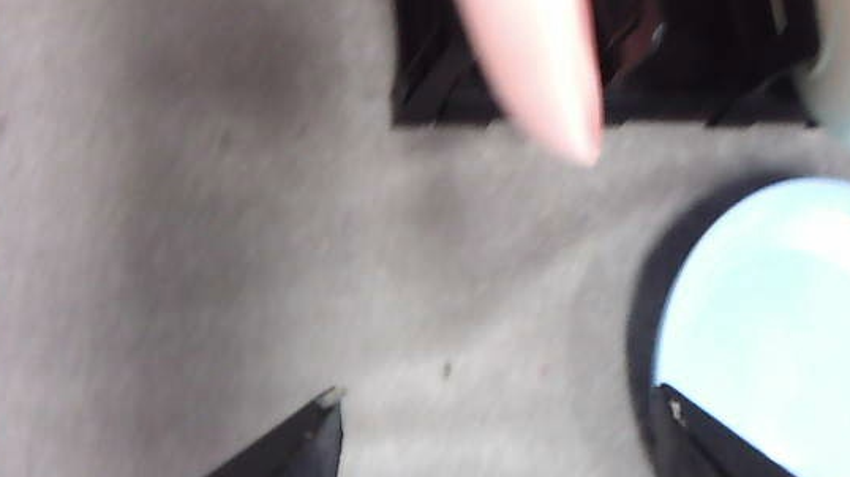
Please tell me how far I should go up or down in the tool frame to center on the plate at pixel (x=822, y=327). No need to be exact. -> Go 10 centimeters down.
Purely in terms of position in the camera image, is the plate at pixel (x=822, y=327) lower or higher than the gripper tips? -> The plate at pixel (x=822, y=327) is higher in the camera image.
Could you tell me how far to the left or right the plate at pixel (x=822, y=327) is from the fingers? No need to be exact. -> It's 16 centimeters right.
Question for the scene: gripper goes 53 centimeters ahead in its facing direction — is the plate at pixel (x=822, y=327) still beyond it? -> Nope.
